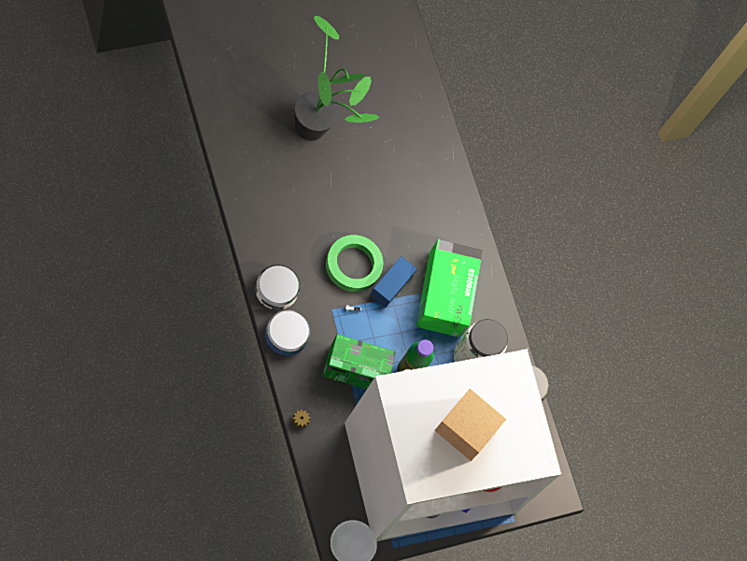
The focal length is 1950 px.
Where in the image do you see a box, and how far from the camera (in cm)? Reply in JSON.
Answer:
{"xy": [449, 288], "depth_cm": 384.1}

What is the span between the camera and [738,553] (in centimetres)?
482.7

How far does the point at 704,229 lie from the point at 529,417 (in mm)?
1734

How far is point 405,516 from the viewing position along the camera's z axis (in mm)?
3576

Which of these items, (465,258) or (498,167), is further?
(498,167)

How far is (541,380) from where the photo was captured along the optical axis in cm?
375.0

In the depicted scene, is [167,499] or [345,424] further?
[167,499]

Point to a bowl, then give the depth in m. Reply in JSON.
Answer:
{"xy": [353, 541], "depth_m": 3.700}

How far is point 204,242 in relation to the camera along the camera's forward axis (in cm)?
483.0

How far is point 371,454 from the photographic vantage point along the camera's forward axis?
362.3 cm

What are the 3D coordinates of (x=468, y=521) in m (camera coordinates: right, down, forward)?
(0.182, 0.462, 3.750)

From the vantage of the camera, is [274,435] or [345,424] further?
[274,435]

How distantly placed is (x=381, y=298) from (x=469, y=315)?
0.178 meters

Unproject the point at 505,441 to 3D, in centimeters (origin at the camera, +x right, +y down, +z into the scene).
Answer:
(23.8, 29.0, 350.9)

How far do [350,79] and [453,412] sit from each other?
2.173 feet

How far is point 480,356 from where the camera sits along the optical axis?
376.2 cm

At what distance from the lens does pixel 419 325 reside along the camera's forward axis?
3.870 metres

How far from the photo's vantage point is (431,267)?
385.9 cm

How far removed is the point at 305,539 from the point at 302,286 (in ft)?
3.182
